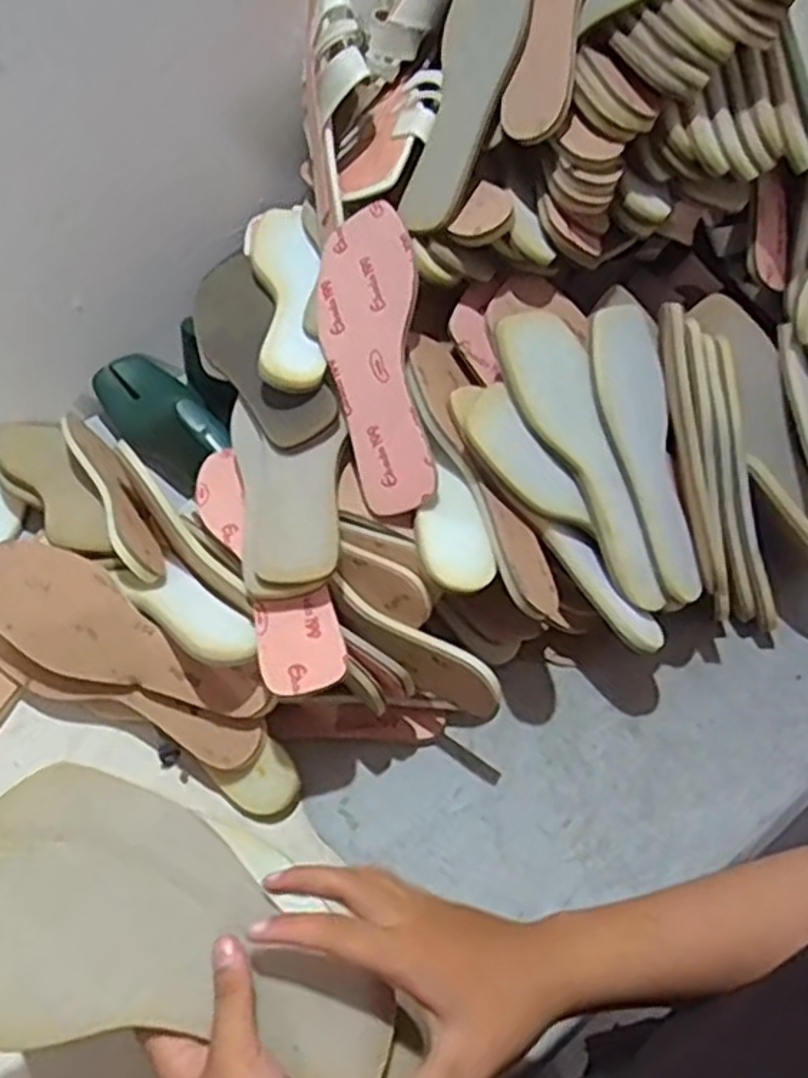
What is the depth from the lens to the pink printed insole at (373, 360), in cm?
62.0
